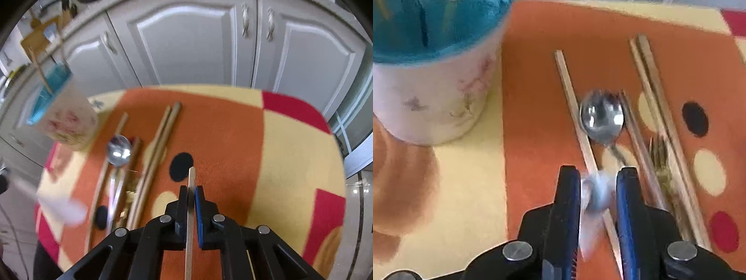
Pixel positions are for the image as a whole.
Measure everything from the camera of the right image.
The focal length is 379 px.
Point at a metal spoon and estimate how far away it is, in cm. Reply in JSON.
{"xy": [601, 113], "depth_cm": 28.7}
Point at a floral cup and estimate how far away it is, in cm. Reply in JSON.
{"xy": [417, 33], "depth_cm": 20.2}
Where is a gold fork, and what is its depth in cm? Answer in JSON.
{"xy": [661, 159], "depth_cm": 29.7}
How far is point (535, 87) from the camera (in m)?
0.308
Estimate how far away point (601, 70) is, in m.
0.337
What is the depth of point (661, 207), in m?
0.268
